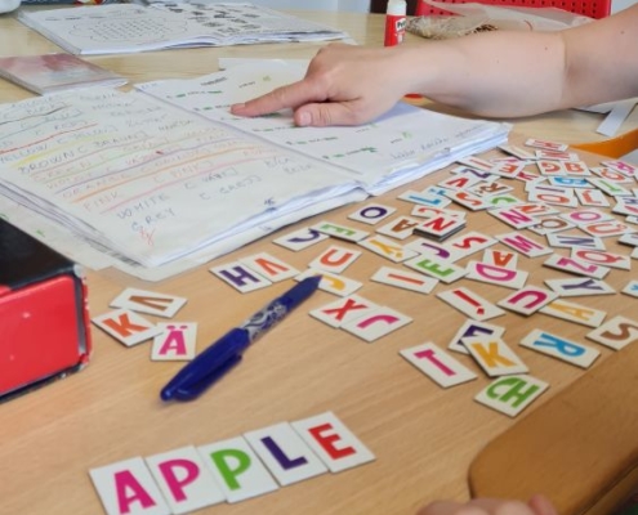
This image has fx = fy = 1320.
will need to grip the letter tile at pixel (x=285, y=453), how wide is it
Options: 108 millimeters | 25 millimeters | 52 millimeters
Answer:
25 millimeters
will need to grip the pen clip, how wide is it
Answer:
6 millimeters
How long is the pen clip?
Options: 30 millimeters | 21 millimeters | 44 millimeters
Answer:
44 millimeters
How long is the letter tile at pixel (x=285, y=453) physically?
Options: 21 millimeters | 30 millimeters | 15 millimeters | 43 millimeters
Answer:
43 millimeters
I need the actual distance from the pen clip at pixel (x=205, y=380) to the letter tile at pixel (x=285, y=453), not the on-screen one.
Options: 44 millimeters | 84 millimeters | 159 millimeters | 23 millimeters
Answer:
84 millimeters
